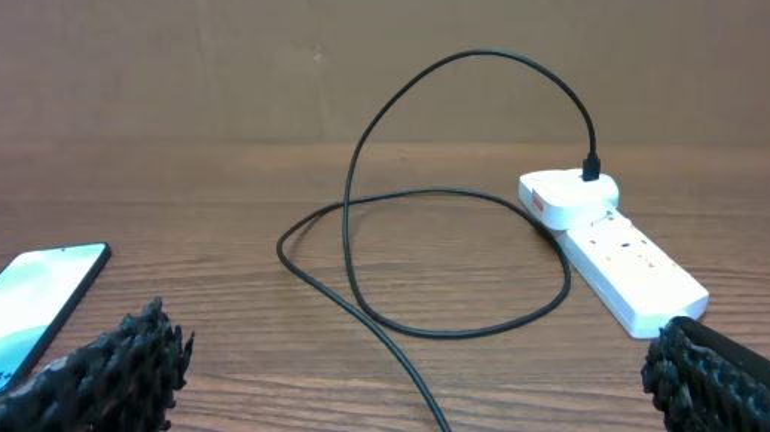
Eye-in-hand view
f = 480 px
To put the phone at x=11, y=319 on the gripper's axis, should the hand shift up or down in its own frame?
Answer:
down
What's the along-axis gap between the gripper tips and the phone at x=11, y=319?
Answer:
7.5 inches
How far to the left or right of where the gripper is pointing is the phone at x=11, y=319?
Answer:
11.8 inches to the left
